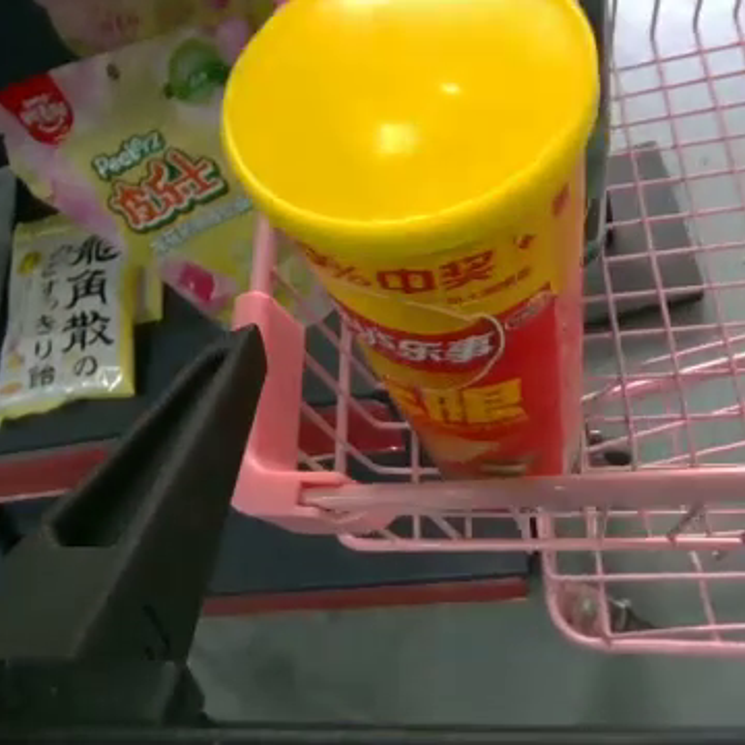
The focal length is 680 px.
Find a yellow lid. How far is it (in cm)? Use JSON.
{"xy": [410, 104], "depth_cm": 11.3}
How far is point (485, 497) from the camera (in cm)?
18.5
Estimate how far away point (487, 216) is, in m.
0.108
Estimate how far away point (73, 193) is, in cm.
40.3
